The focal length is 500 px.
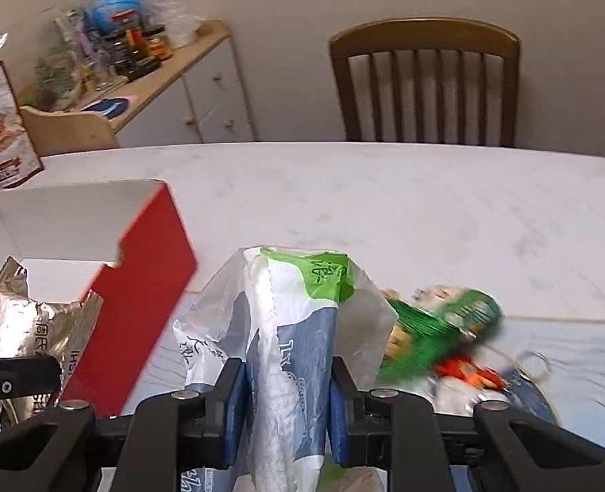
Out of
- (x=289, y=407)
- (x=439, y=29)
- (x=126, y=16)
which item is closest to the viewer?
(x=289, y=407)

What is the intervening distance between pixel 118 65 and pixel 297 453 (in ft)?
3.86

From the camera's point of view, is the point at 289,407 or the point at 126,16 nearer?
the point at 289,407

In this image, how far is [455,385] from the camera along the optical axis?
33.4cm

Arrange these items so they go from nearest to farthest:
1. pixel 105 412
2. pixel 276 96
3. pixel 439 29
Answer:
pixel 105 412, pixel 439 29, pixel 276 96

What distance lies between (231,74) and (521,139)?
0.80 metres

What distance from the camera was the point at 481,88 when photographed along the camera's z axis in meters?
1.09

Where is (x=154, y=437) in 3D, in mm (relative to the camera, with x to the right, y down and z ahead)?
(-24, 31, 76)

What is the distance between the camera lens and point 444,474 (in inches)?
2.65

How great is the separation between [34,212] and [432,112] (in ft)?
3.17

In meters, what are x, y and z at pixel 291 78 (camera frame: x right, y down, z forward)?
(-0.027, -0.456, 1.328)

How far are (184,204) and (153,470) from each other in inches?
23.49

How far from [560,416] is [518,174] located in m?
0.33

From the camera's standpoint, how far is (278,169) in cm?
66.7

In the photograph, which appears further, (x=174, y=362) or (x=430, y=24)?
(x=430, y=24)

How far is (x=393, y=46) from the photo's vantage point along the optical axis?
42.90 inches

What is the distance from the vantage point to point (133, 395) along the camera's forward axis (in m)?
0.41

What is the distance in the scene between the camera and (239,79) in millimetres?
1353

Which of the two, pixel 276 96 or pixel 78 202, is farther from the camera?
pixel 276 96

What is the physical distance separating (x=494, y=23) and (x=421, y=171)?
73.5 centimetres

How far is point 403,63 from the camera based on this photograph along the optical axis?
1.15 meters

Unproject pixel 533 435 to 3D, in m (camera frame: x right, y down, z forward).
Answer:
(0.042, 0.034, 0.080)

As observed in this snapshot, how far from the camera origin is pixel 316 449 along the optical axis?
0.369ft
